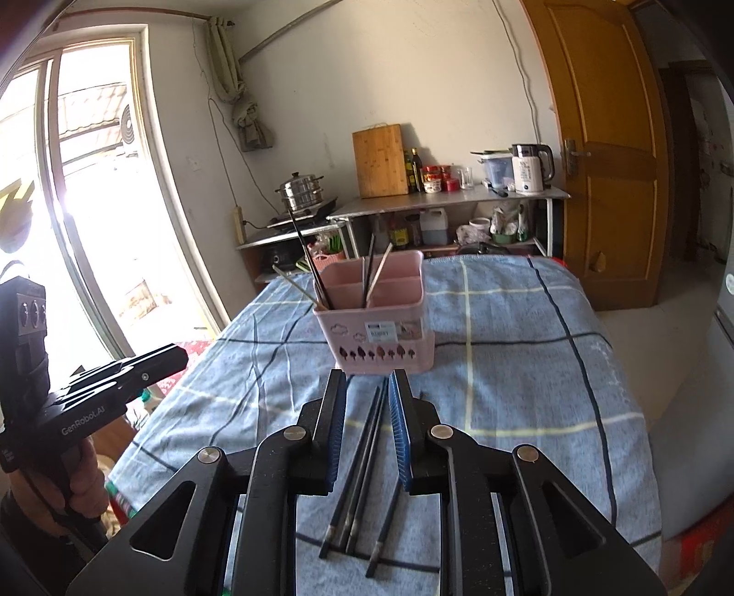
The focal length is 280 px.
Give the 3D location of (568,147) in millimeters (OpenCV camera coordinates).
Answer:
(958, -756, 909)

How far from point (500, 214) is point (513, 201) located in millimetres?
123

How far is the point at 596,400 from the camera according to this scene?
0.24 meters

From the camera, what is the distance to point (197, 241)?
132.9 cm

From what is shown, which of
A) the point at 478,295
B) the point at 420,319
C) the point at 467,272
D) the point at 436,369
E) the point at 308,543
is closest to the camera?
the point at 308,543

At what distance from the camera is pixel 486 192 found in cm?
122.8

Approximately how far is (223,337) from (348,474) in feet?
1.52

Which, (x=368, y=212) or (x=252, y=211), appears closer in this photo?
(x=368, y=212)

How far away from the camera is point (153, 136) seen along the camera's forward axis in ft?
3.25

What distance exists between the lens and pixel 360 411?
0.34 meters

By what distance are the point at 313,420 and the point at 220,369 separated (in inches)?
19.05

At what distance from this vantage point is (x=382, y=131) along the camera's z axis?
1.43 metres

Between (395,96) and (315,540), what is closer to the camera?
(315,540)

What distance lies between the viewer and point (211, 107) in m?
1.23

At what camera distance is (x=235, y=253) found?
1.59m

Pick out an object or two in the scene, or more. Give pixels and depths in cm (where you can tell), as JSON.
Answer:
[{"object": "pink divided caddy", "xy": [380, 342], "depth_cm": 37.2}, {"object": "window", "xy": [92, 183]}]

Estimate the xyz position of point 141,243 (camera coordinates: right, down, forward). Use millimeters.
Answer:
(-2549, -734, 2405)

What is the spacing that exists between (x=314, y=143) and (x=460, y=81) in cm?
100.9
